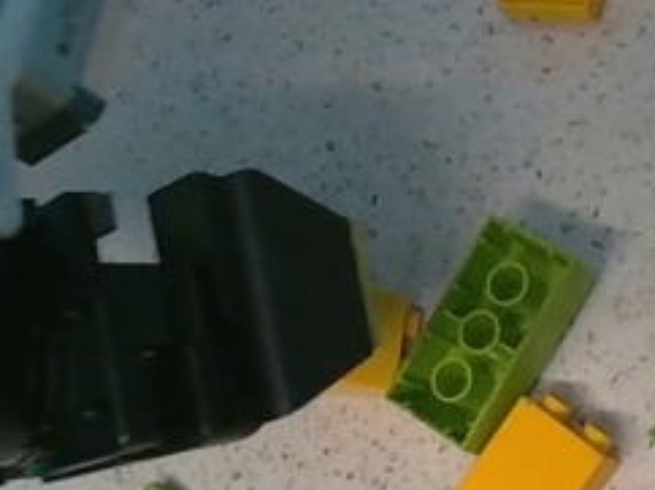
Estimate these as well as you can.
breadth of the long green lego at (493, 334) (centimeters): 4
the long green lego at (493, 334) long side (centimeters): 6
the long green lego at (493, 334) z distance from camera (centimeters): 32
